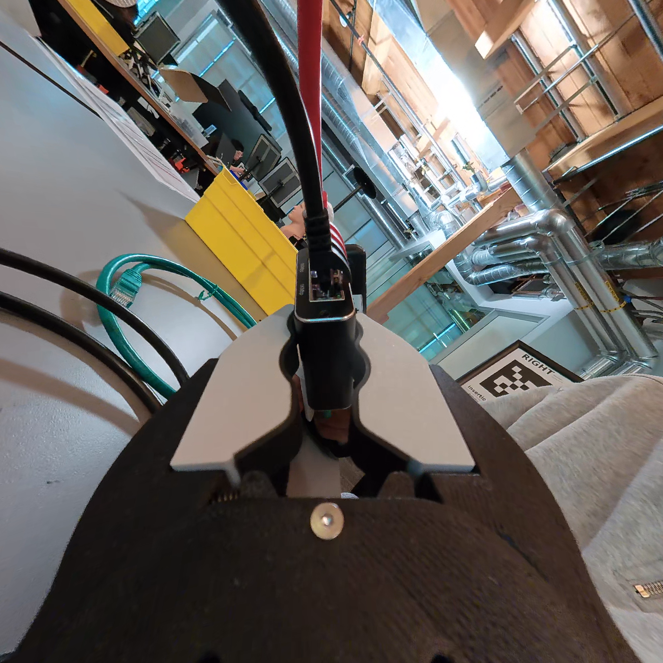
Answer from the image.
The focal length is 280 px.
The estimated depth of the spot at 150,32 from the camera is 245.4 cm.
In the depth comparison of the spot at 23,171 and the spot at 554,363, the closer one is the spot at 23,171.
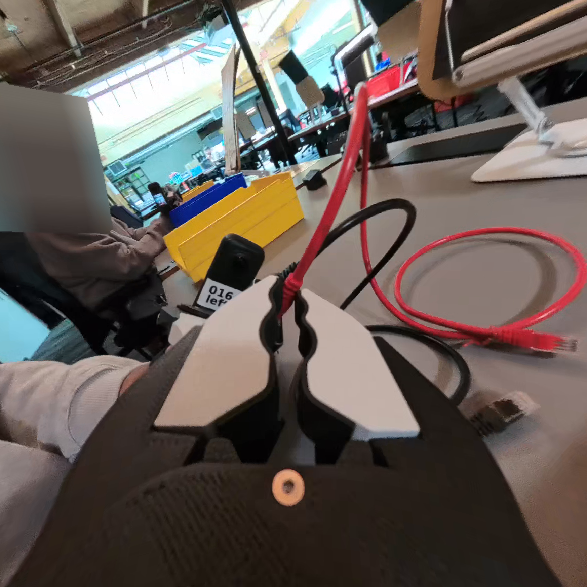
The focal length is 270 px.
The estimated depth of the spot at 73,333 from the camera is 364.2 cm.
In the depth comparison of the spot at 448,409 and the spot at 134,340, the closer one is the spot at 448,409.
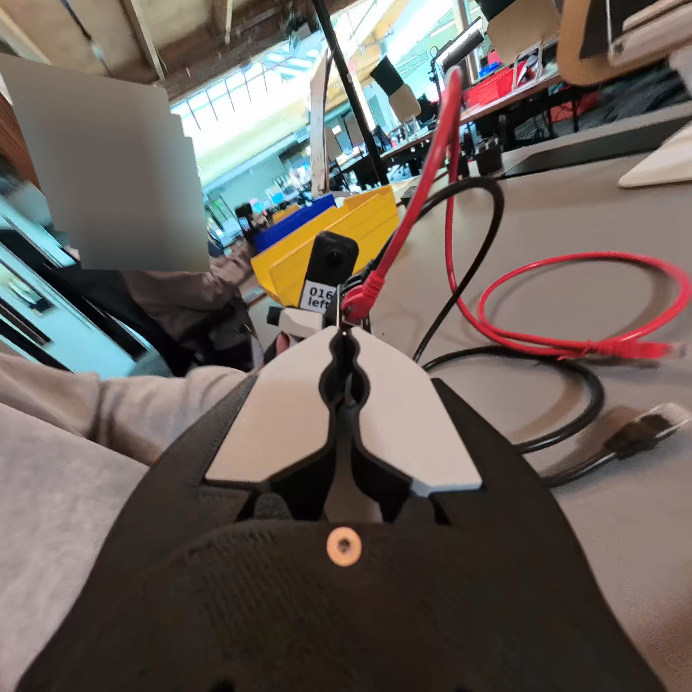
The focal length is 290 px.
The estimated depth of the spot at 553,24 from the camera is 138.8 cm.
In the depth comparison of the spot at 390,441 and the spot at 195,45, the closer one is the spot at 390,441.
